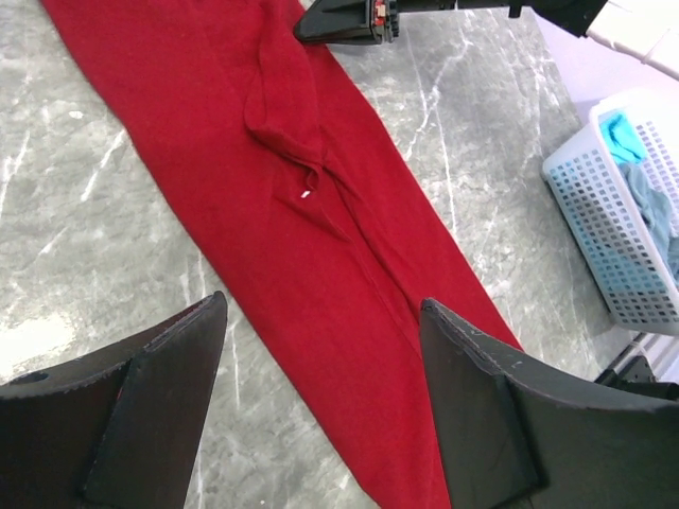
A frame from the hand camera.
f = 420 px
The surface at (288, 258) is it farther from camera than the surface at (445, 86)? Answer yes or no.
no
Note to self: check how much farther the surface at (442, 204) is from the camera than the surface at (150, 124).
~16.3 cm
the depth at the surface at (645, 148)?
~67.5 cm
How far is the surface at (286, 361) from me, looking through this camera?
~33.3 cm
What depth does the camera see the surface at (276, 467) at?
~30.9 cm
Roughly how far is the surface at (445, 86) from the surface at (276, 467) in the actual scene?
~48.9 cm
